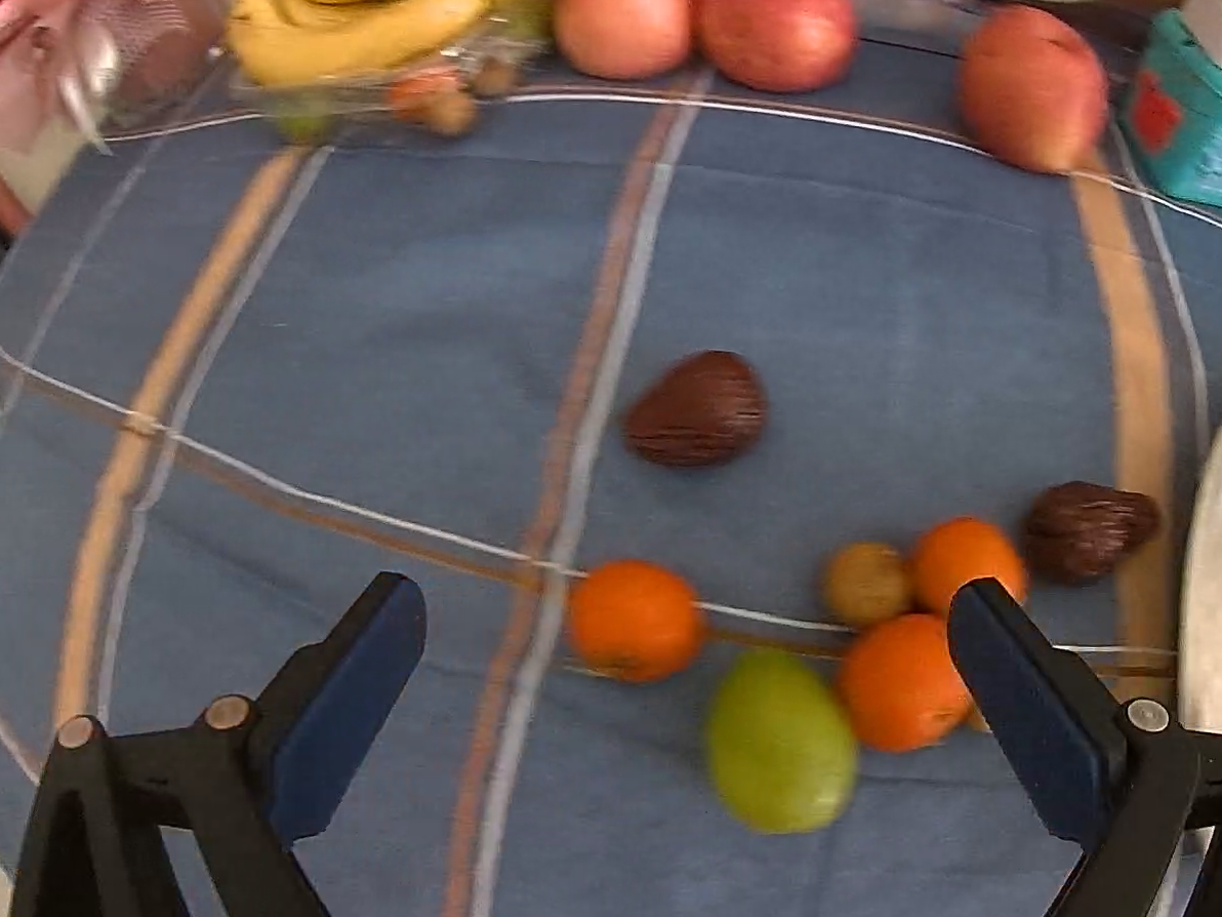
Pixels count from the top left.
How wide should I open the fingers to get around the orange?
4 cm
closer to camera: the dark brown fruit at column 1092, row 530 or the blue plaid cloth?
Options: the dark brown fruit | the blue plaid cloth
the dark brown fruit
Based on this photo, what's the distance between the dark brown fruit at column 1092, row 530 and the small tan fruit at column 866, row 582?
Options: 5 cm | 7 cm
7 cm
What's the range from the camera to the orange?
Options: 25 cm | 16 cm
16 cm
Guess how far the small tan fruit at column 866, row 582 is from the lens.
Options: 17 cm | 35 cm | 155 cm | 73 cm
17 cm
